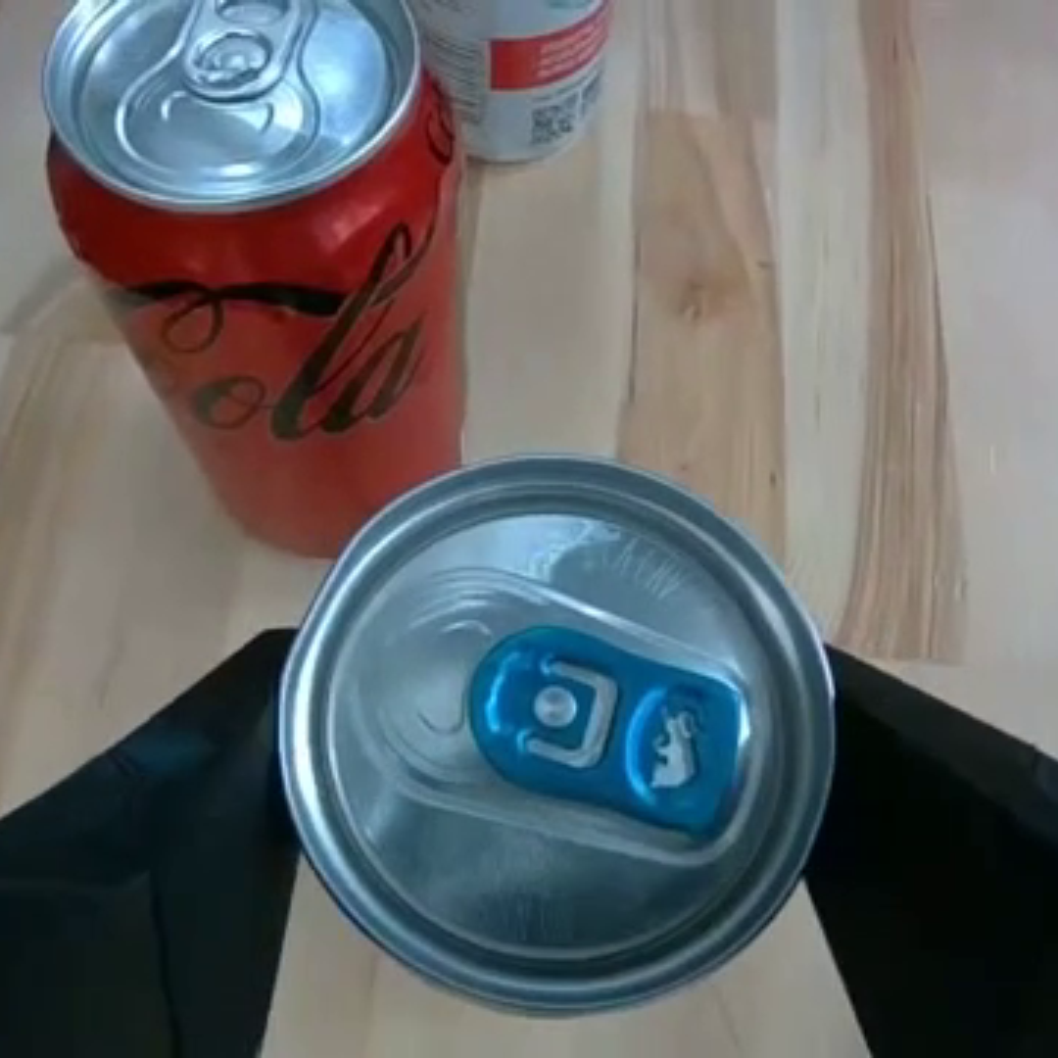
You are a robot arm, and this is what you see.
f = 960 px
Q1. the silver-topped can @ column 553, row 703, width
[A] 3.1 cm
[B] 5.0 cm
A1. B

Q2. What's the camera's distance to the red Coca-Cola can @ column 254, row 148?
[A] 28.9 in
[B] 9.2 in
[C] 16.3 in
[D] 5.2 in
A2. D

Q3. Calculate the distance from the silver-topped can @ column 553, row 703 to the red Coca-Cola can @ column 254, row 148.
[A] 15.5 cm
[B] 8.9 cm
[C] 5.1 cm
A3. B

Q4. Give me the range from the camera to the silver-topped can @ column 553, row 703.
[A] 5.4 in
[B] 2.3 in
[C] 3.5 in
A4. C

